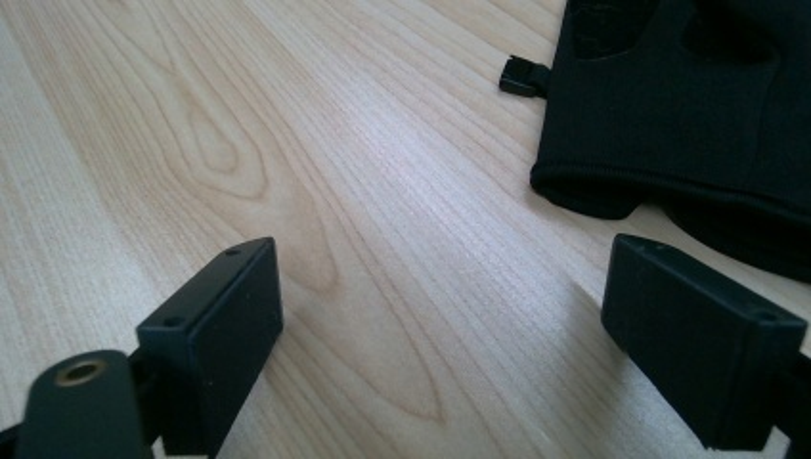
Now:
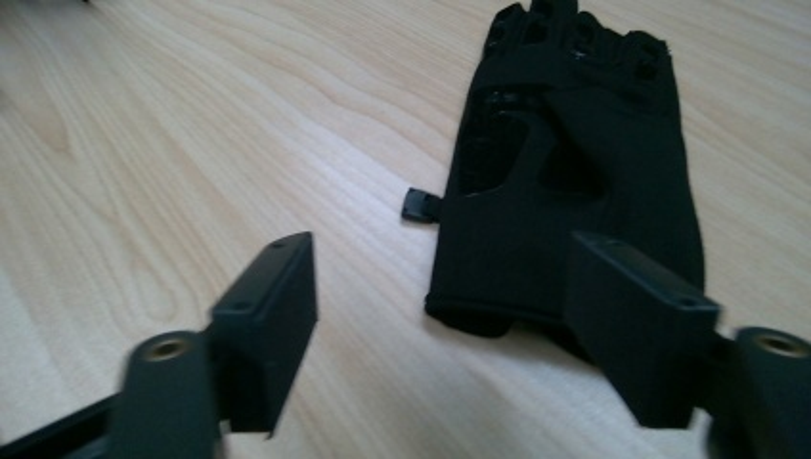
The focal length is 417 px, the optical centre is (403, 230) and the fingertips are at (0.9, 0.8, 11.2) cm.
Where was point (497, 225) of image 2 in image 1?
[626, 90]
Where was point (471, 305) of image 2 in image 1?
[597, 170]
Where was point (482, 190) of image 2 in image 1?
[604, 55]
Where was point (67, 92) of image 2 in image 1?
out of view
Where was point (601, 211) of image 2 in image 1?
[768, 76]
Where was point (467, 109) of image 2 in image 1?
out of view
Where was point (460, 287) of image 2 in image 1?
[577, 152]
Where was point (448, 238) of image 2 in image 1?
[561, 104]
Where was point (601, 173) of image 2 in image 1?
[767, 34]
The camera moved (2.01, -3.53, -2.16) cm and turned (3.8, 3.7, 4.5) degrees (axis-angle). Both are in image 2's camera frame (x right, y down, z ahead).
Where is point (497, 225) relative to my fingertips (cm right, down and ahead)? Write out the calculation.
In image 1: (626, 90)
Lens distortion: small
With the camera's turn undone = (626, 90) rotated by (-3.8, -3.7, -4.5) degrees = (579, 109)
Parallax in y = 109 - 225 = -116 px
Pixels from centre = 109 - 230 = -121 px
Depth = (focal length · move down - pixels from centre · move ahead) / parallax = (417 · (-3.53) - (-121) · (-2.16)) / (-116) = (-1472.01 - 261.36) / (-116) = -1733.37 / (-116) = 14.9 cm
Right of the camera = (x - centre x) · depth / focal length = (497 - 403) · 14.9 / 417 = 3.4 cm
Down from the camera = (y - centre y) · depth / focal length = (225 - 230) · 14.9 / 417 = -0.2 cm
Offset = (right, down, depth) - fingertips = (3.4, -0.2, 14.9) - (0.9, 0.8, 11.2) = (2.5, -1.0, 3.7) cm
Between the fingers? no
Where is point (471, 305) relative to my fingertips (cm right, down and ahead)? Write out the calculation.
In image 1: (597, 170)
Lens distortion: small
With the camera's turn undone = (597, 170) rotated by (-3.8, -3.7, -4.5) degrees = (560, 186)
Parallax in y = 186 - 305 = -119 px
Pixels from centre = 186 - 230 = -44 px
Depth = (focal length · move down - pixels from centre · move ahead) / parallax = (417 · (-3.53) - (-44) · (-2.16)) / (-119) = (-1472.01 - 95.04) / (-119) = -1567.05 / (-119) = 13.2 cm
Right of the camera = (x - centre x) · depth / focal length = (471 - 403) · 13.2 / 417 = 2.2 cm
Down from the camera = (y - centre y) · depth / focal length = (305 - 230) · 13.2 / 417 = 2.4 cm
Offset = (right, down, depth) - fingertips = (2.2, 2.4, 13.2) - (0.9, 0.8, 11.2) = (1.3, 1.6, 2.0) cm
Between the fingers? no
